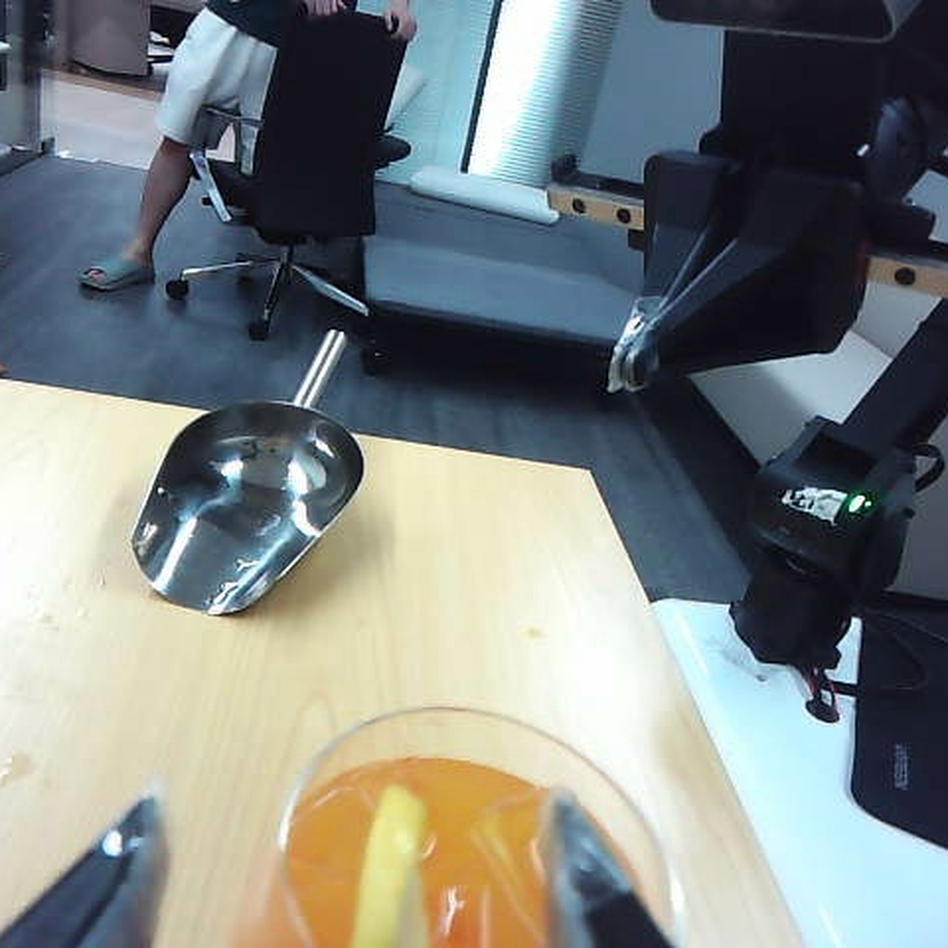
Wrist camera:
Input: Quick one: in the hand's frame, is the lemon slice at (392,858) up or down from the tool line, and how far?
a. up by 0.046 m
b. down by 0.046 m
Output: b
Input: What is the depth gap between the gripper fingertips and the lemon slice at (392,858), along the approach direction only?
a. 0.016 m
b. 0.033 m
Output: b
